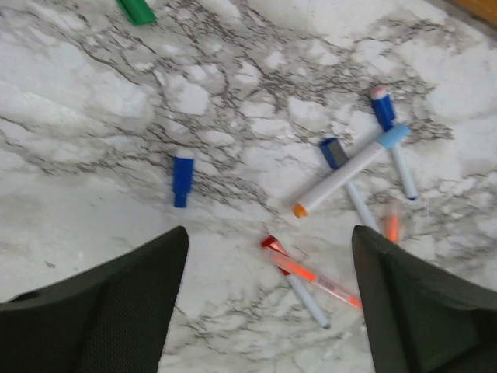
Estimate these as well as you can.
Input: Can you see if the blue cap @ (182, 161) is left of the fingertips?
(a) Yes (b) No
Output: (a) Yes
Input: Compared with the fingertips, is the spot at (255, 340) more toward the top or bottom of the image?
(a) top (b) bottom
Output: (b) bottom
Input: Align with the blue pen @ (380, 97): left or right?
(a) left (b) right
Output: (b) right
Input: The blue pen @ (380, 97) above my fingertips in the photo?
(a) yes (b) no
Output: (a) yes
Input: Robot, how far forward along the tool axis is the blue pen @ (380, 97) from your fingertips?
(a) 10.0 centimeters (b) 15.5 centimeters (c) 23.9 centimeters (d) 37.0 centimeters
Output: (b) 15.5 centimeters
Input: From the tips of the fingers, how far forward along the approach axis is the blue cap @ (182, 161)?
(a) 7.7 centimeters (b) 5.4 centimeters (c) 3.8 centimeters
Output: (a) 7.7 centimeters
